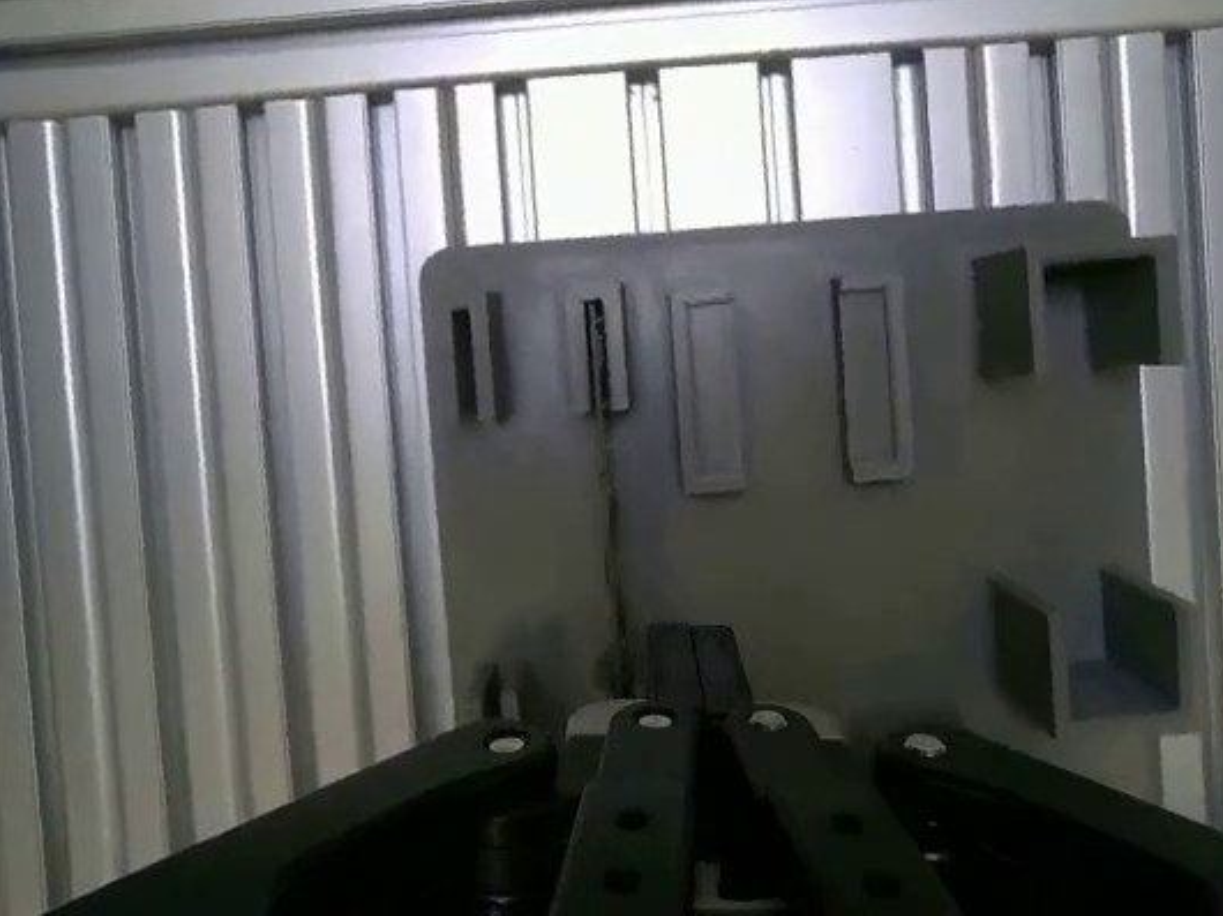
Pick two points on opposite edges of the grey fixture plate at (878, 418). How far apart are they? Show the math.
Actual size ≈ 20.7 cm
Opposite edges: (441, 526), (1142, 499)
Size in the image = sqrt((1142 - 441)^2 + (526 - 499)^2) = 702 px
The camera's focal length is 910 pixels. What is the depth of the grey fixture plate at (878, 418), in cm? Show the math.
Distance from the camera = focal length * actual size / size in the image = 910 * 20.7 / 702 = 26.8 cm
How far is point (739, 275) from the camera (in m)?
0.26
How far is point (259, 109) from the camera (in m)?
0.28
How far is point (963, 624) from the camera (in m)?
0.27
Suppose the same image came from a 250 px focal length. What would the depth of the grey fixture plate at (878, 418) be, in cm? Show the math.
Distance from the camera = focal length * actual size / size in the image = 250 * 20.7 / 702 = 7.4 cm
